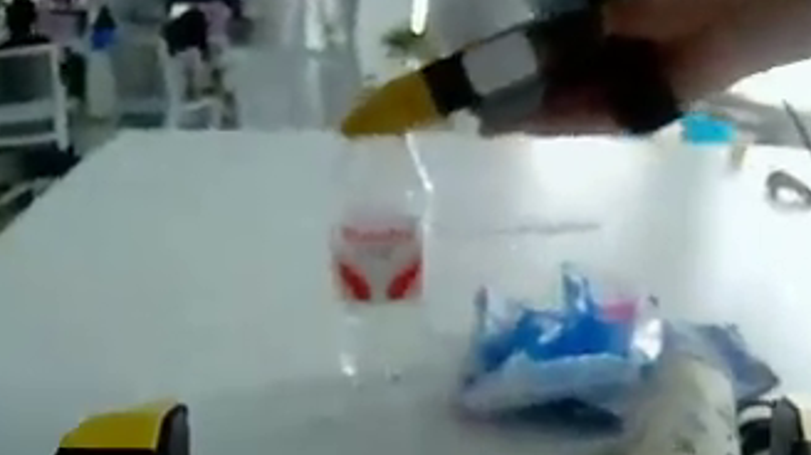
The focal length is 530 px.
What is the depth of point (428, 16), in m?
5.961
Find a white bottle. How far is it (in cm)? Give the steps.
Location: (379, 226)
Edges: (332, 259), (424, 259)
Size in pixels = 424 - 332 = 92 px
Actual size ≈ 4.7 cm
Depth = focal length * actual size / size in pixels = 530 * 4.7 / 92 = 27.1 cm
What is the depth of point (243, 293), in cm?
40.8
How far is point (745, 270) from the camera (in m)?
0.558
